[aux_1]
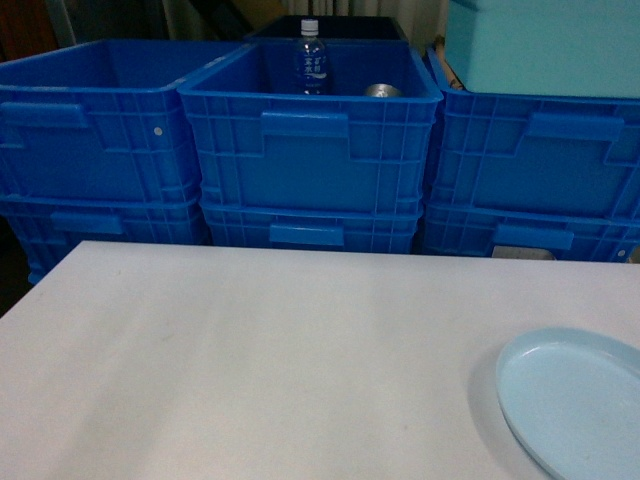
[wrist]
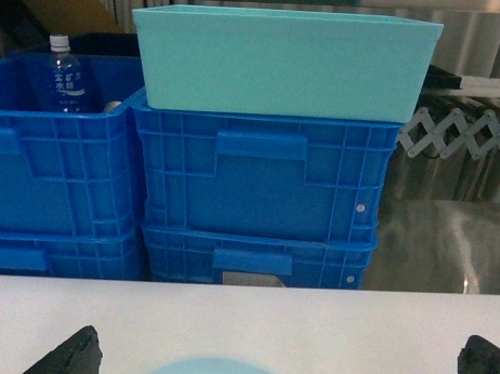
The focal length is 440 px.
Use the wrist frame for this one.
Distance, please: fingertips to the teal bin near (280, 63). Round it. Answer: about 42 cm
